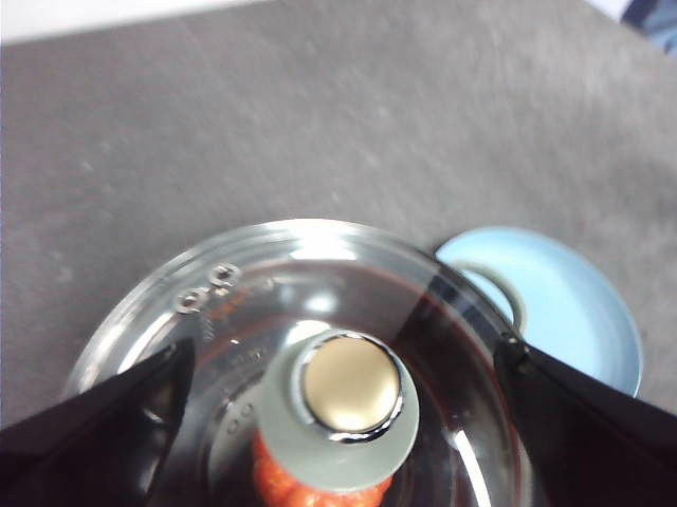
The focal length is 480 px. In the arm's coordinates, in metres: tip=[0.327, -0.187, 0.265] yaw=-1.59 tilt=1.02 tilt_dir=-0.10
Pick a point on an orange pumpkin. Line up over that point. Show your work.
Orange pumpkin: pixel (278, 488)
Going straight down, the gripper lands at: (325, 421)
Offset right in the image ≈ -0.015 m
Offset up in the image ≈ -0.012 m
Image right, in the arm's axes = (cos(yaw), sin(yaw)) = (cos(-1.59), sin(-1.59)) = (-0.019, -1.000)
Image up, in the arm's axes = (-sin(yaw), cos(yaw)) = (1.000, -0.019)
Move = offset right · image right + offset up · image up = -0.015 · (-0.019, -1.000) + (-0.012) · (1.000, -0.019) = (-0.012, 0.015) m
New position = tip + move = (0.327, -0.187) + (-0.012, 0.015) = (0.315, -0.172) m
Distance to move = √((-0.012)² + 0.015²) = 0.019 m
Lined up to begin with (within 0.02 m)? 0.019 < 0.02, so yes
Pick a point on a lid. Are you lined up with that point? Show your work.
Lid: pixel (344, 348)
Going straight down, the gripper lands at: (325, 421)
Offset right in the image ≈ 0.007 m
Offset up in the image ≈ 0.029 m
Image right, in the arm's axes = (cos(yaw), sin(yaw)) = (cos(-1.59), sin(-1.59)) = (-0.019, -1.000)
Image up, in the arm's axes = (-sin(yaw), cos(yaw)) = (1.000, -0.019)
Move = offset right · image right + offset up · image up = 0.007 · (-0.019, -1.000) + 0.029 · (1.000, -0.019) = (0.029, -0.008) m
New position = tip + move = (0.327, -0.187) + (0.029, -0.008) = (0.356, -0.195) m
Distance to move = √(0.029² + (-0.008)²) = 0.030 m
Lined up (within 0.02 m)? 0.030 ≥ 0.02, so no
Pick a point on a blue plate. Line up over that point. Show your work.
Blue plate: pixel (577, 319)
Going straight down, the gripper lands at: (325, 421)
Offset right in the image ≈ 0.251 m
Offset up in the image ≈ 0.167 m
Image right, in the arm's axes = (cos(yaw), sin(yaw)) = (cos(-1.59), sin(-1.59)) = (-0.019, -1.000)
Image up, in the arm's axes = (-sin(yaw), cos(yaw)) = (1.000, -0.019)
Move = offset right · image right + offset up · image up = 0.251 · (-0.019, -1.000) + 0.167 · (1.000, -0.019) = (0.162, -0.254) m
New position = tip + move = (0.327, -0.187) + (0.162, -0.254) = (0.489, -0.441) m
Distance to move = √(0.162² + (-0.254)²) = 0.301 m
Lined up to begin with (within 0.02 m)? 0.301 ≥ 0.02, so no
